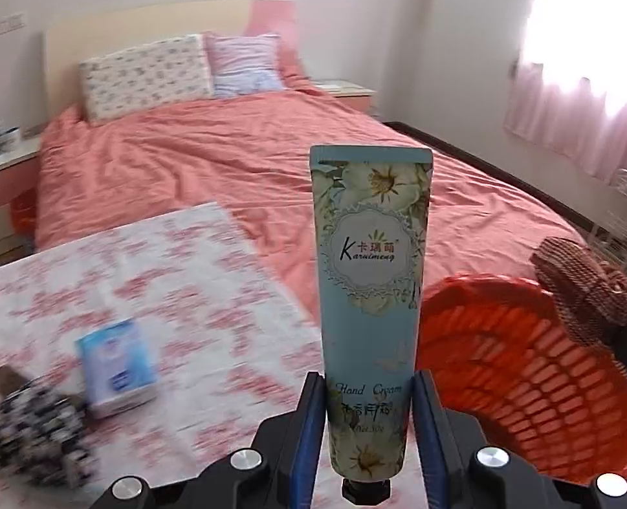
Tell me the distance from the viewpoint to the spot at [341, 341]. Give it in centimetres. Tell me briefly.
Looks like 10.0 cm.
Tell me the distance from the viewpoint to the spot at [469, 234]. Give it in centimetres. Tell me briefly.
Looks like 96.4 cm.
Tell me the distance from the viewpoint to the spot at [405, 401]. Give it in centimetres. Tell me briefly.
Looks like 10.4 cm.
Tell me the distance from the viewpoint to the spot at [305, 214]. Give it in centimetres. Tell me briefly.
Looks like 102.3 cm.
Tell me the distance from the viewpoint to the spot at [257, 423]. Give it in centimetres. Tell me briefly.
Looks like 25.7 cm.
